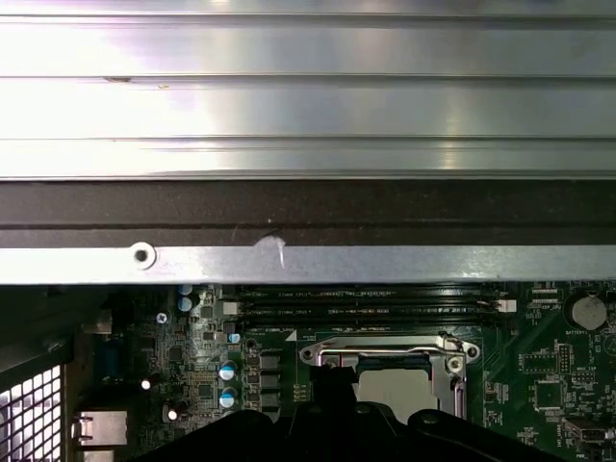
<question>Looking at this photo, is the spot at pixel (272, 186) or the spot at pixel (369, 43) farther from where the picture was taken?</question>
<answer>the spot at pixel (369, 43)</answer>
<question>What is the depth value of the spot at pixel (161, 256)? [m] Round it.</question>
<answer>about 0.07 meters</answer>
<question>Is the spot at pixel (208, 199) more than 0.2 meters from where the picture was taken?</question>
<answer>no</answer>
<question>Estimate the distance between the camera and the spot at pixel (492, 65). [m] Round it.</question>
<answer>about 0.25 meters</answer>
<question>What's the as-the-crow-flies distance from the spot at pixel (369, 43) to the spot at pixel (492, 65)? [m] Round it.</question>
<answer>about 0.08 meters</answer>
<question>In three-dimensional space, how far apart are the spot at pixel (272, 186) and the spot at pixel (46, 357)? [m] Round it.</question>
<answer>about 0.16 meters</answer>
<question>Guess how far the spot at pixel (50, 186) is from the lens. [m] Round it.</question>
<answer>about 0.07 meters</answer>
